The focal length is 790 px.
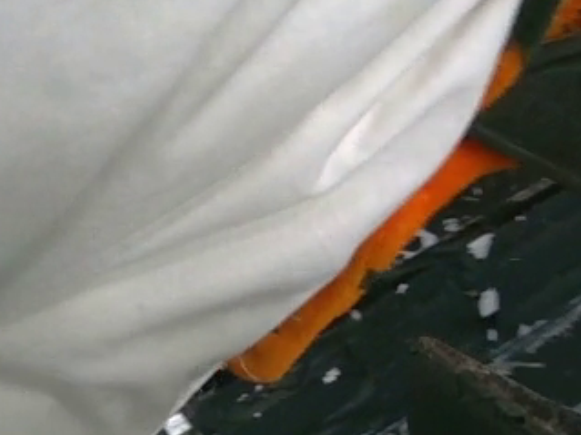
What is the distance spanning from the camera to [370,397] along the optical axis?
0.369 meters

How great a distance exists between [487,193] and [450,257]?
3.4 cm

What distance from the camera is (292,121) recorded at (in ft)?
0.431

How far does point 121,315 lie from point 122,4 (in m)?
0.057

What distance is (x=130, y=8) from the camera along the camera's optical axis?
102mm

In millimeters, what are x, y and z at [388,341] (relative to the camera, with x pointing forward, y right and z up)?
(369, 43, -57)

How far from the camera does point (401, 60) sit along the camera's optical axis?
137mm

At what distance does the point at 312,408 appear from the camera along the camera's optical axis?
13.95 inches

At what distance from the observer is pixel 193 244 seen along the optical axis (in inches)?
5.39

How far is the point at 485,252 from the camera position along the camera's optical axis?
1.272 ft

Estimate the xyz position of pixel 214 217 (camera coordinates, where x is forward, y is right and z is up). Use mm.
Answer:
(135, -14, 0)

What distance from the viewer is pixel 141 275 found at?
13.5cm

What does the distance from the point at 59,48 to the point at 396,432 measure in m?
0.314

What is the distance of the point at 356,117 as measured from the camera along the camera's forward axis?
5.40 inches

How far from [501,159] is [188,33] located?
4.90 inches

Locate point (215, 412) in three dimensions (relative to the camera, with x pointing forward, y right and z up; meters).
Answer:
(0.331, -0.033, -0.083)
